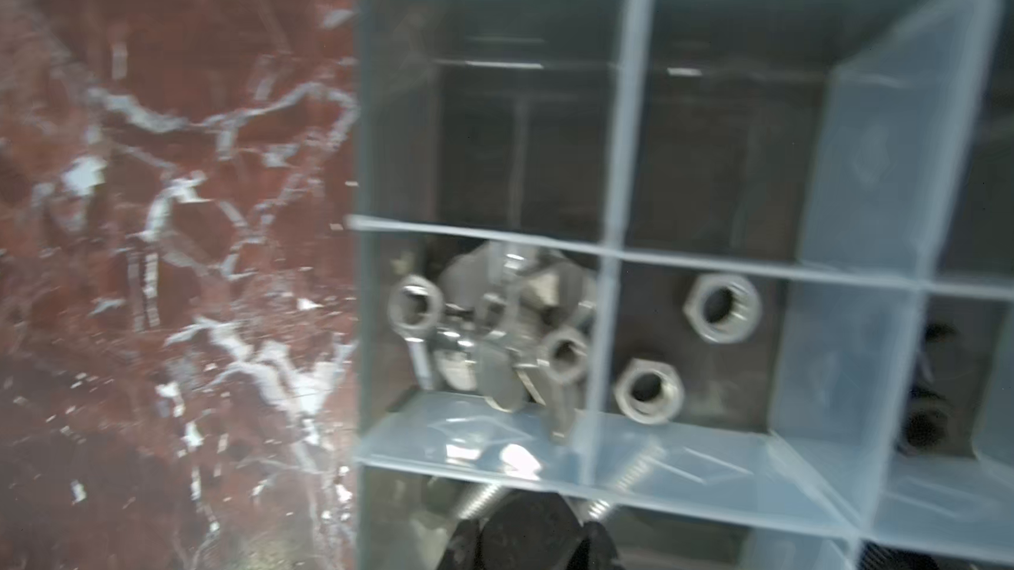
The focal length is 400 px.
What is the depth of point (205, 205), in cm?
17.8
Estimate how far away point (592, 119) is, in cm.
14.8
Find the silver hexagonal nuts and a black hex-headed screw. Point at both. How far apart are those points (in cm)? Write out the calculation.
Silver hexagonal nuts: at (722, 309), depth ≈ 15.0 cm
Black hex-headed screw: at (526, 568), depth ≈ 8.1 cm
Gap across the image ≈ 8.9 cm
Depth gap = 15.0 − 8.1 = 6.9 cm
Total distance = √(gap across the image² + depth gap²) = √(8.9² + 6.9²) = 11.3 cm
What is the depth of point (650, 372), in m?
0.156
